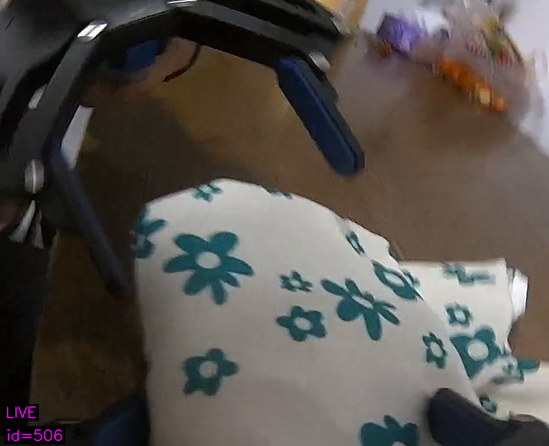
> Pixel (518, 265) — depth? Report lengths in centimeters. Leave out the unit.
35.3
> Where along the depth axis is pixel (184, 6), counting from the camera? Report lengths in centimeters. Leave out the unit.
17.7
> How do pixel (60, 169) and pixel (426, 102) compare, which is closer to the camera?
pixel (60, 169)
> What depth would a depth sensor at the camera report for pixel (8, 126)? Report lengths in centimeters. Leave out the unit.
14.0
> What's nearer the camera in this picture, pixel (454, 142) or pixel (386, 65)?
pixel (454, 142)
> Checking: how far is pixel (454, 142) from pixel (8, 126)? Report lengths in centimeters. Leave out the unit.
53.1
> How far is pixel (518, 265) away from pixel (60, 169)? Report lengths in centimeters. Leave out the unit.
36.7
